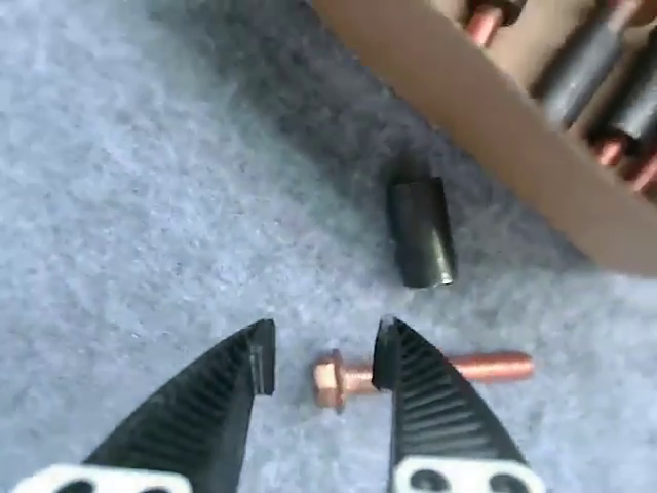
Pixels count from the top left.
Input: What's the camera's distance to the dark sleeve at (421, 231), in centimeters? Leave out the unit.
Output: 15.2
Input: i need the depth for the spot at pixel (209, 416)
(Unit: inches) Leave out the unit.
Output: 3.5
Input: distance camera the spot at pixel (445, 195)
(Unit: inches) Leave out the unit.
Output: 6.1
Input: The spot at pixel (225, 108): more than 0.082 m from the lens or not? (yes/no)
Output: Yes.
